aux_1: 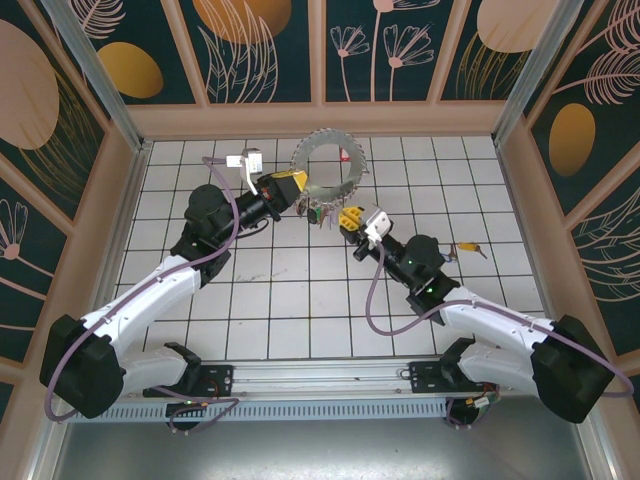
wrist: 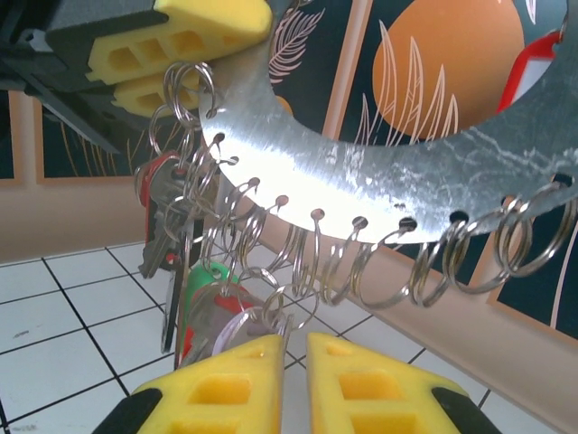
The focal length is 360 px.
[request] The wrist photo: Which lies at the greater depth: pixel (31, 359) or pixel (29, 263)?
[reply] Pixel (29, 263) is deeper.
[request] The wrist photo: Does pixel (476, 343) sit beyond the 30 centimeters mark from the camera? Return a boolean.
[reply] true
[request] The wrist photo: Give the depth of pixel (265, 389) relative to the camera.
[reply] That's 6.4 centimeters.
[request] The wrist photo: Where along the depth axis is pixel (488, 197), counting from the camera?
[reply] It's about 8.1 centimeters away.
